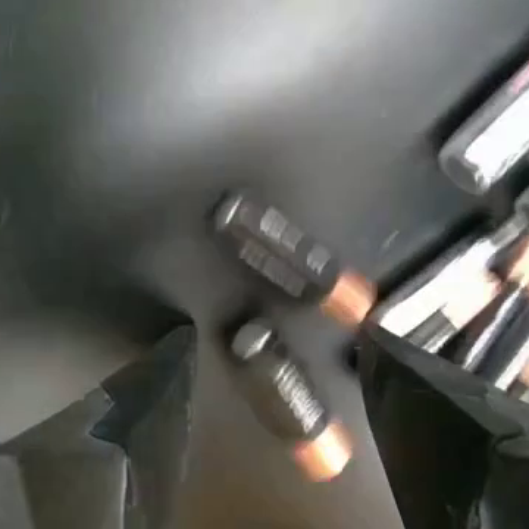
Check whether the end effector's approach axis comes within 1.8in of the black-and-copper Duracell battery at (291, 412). Yes.
